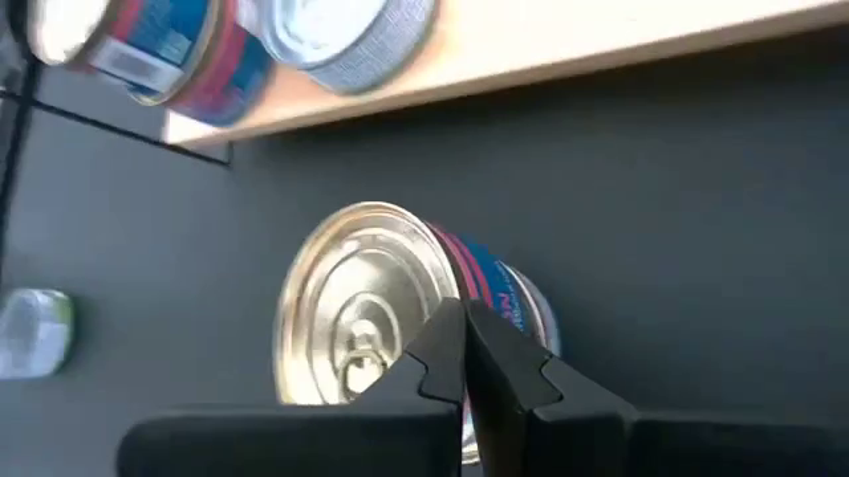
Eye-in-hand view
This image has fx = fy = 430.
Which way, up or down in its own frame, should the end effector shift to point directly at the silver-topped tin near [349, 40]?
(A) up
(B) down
(A) up
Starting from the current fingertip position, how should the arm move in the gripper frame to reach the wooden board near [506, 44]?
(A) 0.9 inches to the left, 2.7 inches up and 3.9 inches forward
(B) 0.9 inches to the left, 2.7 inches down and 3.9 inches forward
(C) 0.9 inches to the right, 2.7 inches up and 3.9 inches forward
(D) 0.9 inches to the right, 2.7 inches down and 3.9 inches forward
(C) 0.9 inches to the right, 2.7 inches up and 3.9 inches forward
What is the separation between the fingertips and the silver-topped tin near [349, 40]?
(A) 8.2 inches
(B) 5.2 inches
(B) 5.2 inches
